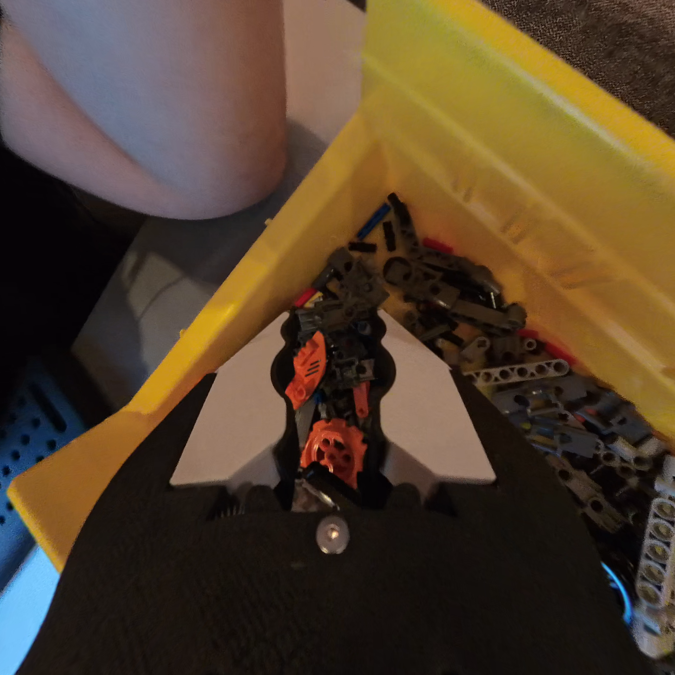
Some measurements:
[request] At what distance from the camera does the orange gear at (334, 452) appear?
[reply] 15.4 centimetres
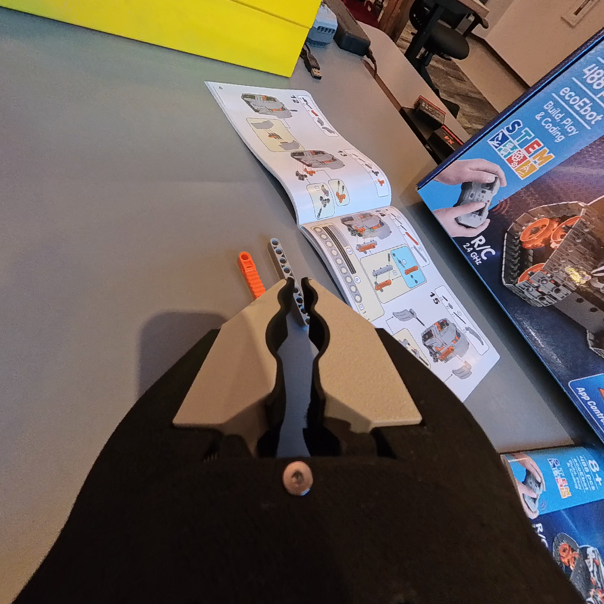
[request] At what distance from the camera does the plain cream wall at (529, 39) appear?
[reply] 489.1 centimetres
